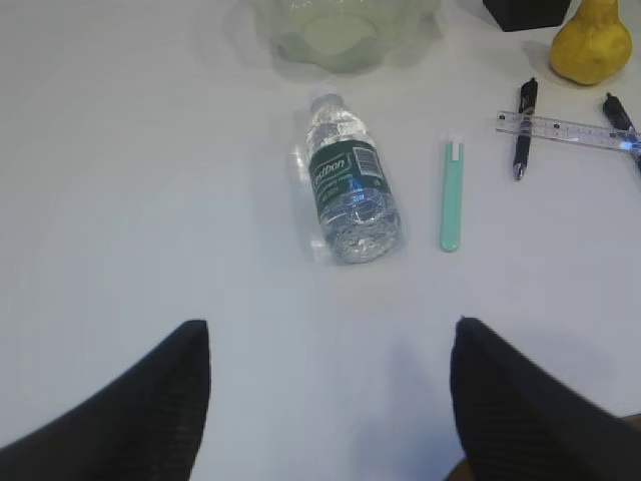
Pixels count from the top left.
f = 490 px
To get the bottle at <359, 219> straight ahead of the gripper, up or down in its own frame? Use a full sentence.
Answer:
In the gripper's own frame, pointing straight at the bottle at <359, 219> requires the gripper to move down.
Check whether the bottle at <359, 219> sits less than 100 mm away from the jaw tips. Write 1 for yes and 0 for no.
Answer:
0
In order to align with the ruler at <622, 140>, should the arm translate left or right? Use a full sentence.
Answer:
In the photo, the ruler at <622, 140> is found to the right of the gripper.
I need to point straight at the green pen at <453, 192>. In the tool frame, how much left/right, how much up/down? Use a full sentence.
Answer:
The alignment correction needed for the green pen at <453, 192> in the gripper's own frame is 11.1 cm to the right and 5.5 cm down.
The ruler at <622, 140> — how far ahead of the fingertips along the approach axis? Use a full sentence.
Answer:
The fingertips would come level with the ruler at <622, 140> after a forward move of 35.6 cm.
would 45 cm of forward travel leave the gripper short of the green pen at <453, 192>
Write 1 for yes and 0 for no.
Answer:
0
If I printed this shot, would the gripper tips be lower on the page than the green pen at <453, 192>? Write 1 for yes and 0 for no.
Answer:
1.
